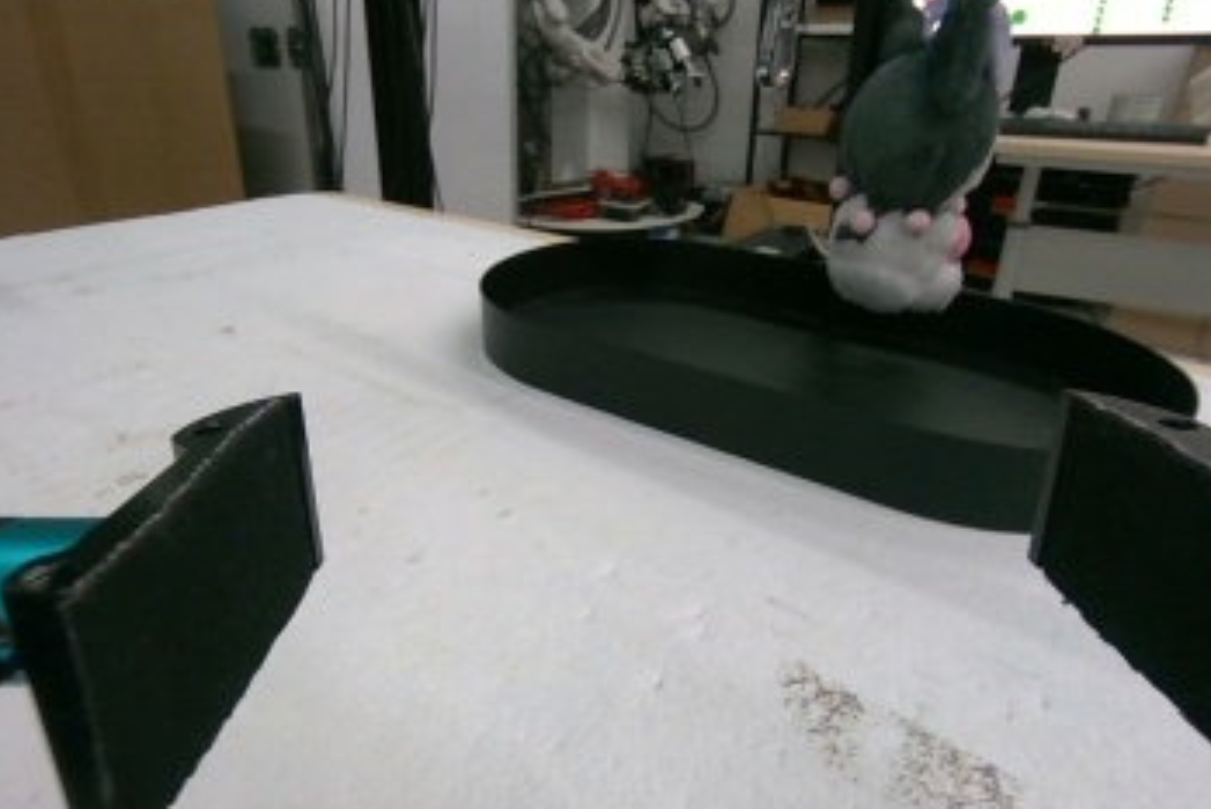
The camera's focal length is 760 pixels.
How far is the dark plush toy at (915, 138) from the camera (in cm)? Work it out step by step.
Actual span ≈ 5.6 cm
Edge pixels: (844, 122), (989, 155)
Apparent span = √((989 − 844)² + (155 − 122)²) = 149 px
Depth = focal length × actual span / apparent span = 760 × 5.6 / 149 = 28.6 cm
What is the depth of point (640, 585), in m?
0.21
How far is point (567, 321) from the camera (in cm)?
39.5
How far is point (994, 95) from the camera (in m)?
0.27
